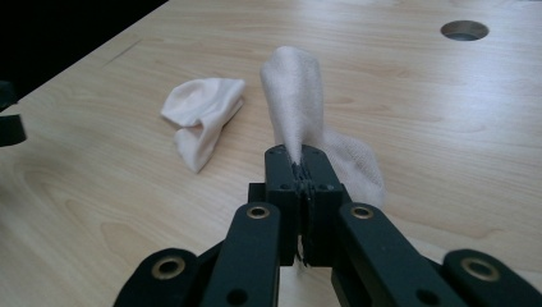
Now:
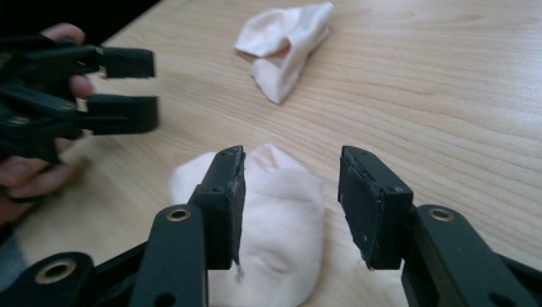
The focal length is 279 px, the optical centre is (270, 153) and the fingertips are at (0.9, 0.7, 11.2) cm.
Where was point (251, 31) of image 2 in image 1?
[176, 98]
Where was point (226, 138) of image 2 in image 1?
[150, 206]
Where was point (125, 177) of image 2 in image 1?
[48, 246]
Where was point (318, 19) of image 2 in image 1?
[230, 98]
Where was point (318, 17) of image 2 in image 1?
[231, 95]
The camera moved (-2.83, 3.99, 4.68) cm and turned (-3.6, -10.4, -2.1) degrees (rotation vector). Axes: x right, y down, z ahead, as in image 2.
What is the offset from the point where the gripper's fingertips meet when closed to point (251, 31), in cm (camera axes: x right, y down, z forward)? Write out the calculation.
In image 1: (176, 98)
Lens distortion: small
Without the rotation = (176, 98) rotated by (3.6, 10.4, 2.1) degrees = (231, 80)
Shift in y = 80 - 31 = 49 px
Pixels from centre = 80 - 153 = -73 px
Depth = (focal length * move down - pixels from centre * move ahead) / shift = (279 * 3.99 - (-73) * 4.68) / 49 = (1113.21 - (-341.64)) / 49 = 1454.85 / 49 = 29.7 cm
Right of the camera = (x - centre x) * depth / focal length = (251 - 270) * 29.7 / 279 = -2.0 cm
Down from the camera = (y - centre y) * depth / focal length = (31 - 153) * 29.7 / 279 = -13.0 cm
From the fingertips = (right, down, depth) - fingertips = (-2.0, -13.0, 29.7) - (0.9, 0.7, 11.2) = (-2.9, -13.7, 18.5) cm
Would the fingertips close on that exact spot? no
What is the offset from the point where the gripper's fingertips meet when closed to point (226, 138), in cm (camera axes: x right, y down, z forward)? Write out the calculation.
In image 1: (150, 206)
Lens distortion: small
Without the rotation = (150, 206) rotated by (3.6, 10.4, 2.1) degrees = (206, 182)
Shift in y = 182 - 138 = 44 px
Pixels from centre = 182 - 153 = 29 px
Depth = (focal length * move down - pixels from centre * move ahead) / shift = (279 * 3.99 - 29 * 4.68) / 44 = (1113.21 - 135.72) / 44 = 977.49 / 44 = 22.2 cm
Right of the camera = (x - centre x) * depth / focal length = (226 - 270) * 22.2 / 279 = -3.5 cm
Down from the camera = (y - centre y) * depth / focal length = (138 - 153) * 22.2 / 279 = -1.2 cm
From the fingertips = (right, down, depth) - fingertips = (-3.5, -1.2, 22.2) - (0.9, 0.7, 11.2) = (-4.4, -1.9, 11.0) cm
Would the fingertips close on that exact spot? no
